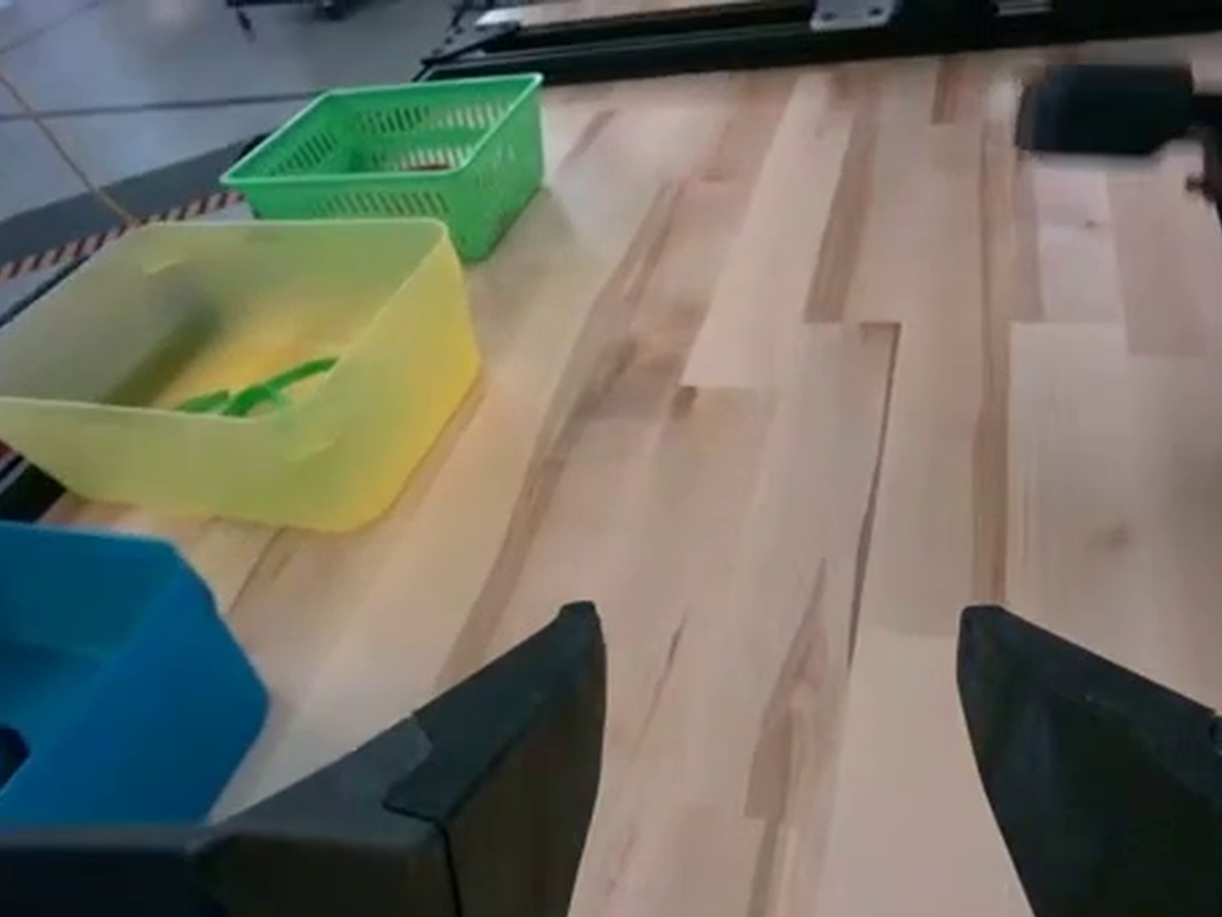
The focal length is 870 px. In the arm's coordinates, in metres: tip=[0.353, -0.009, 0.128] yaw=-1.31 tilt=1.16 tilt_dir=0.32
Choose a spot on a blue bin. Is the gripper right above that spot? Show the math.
Blue bin: pixel (36, 631)
Going straight down, the gripper lands: below the image
Offset right in the image ≈ -0.276 m
Offset up in the image ≈ 0.124 m
Image right, in the arm's axes = (cos(yaw), sin(yaw)) = (cos(-1.31), sin(-1.31)) = (0.258, -0.966)
Image up, in the arm's axes = (-sin(yaw), cos(yaw)) = (0.966, 0.258)
Move = offset right · image right + offset up · image up = -0.276 · (0.258, -0.966) + 0.124 · (0.966, 0.258) = (0.049, 0.299) m
Goal = tip + move = (0.353, -0.009) + (0.049, 0.299) = (0.402, 0.290) m
Distance to move = √(0.049² + 0.299²) = 0.303 m
Lined up (within 0.02 m)? 0.303 ≥ 0.02, so no
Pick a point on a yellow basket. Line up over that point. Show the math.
Yellow basket: pixel (207, 307)
Going straight down, the gripper lands: below the image
Offset right in the image ≈ -0.280 m
Offset up in the image ≈ 0.312 m
Image right, in the arm's axes = (cos(yaw), sin(yaw)) = (cos(-1.31), sin(-1.31)) = (0.258, -0.966)
Image up, in the arm's axes = (-sin(yaw), cos(yaw)) = (0.966, 0.258)
Move = offset right · image right + offset up · image up = -0.280 · (0.258, -0.966) + 0.312 · (0.966, 0.258) = (0.229, 0.351) m
Goal = tip + move = (0.353, -0.009) + (0.229, 0.351) = (0.582, 0.342) m
Distance to move = √(0.229² + 0.351²) = 0.419 m
Lined up to begin with (within 0.02 m)? 0.419 ≥ 0.02, so no
